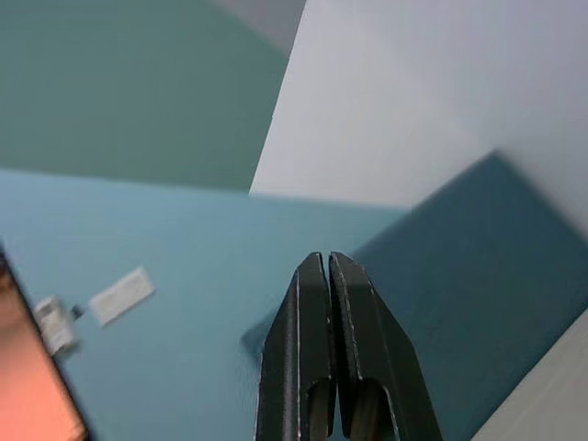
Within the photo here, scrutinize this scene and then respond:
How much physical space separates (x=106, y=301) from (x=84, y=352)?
119mm

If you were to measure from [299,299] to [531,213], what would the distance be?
967 millimetres

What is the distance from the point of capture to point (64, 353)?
856 millimetres

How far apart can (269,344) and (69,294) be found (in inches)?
40.39

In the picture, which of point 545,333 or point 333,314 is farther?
point 545,333

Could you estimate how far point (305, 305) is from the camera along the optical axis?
0.268ft

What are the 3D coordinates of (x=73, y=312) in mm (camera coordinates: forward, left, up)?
(900, 537, -235)

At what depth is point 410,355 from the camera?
0.074 meters

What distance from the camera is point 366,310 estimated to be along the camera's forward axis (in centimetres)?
7.9

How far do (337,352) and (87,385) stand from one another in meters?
0.936

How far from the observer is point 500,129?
0.861 m

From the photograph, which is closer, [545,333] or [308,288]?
[308,288]

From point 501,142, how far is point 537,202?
0.542ft

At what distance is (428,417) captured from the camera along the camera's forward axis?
64mm

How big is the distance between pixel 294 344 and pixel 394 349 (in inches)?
0.77

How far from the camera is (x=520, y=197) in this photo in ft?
2.886

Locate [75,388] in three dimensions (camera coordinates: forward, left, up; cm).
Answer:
(82.1, 48.3, -38.1)

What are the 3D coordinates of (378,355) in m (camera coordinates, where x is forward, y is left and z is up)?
(0.070, -0.016, -0.026)

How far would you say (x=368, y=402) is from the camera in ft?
0.224

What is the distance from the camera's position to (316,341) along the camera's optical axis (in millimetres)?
73
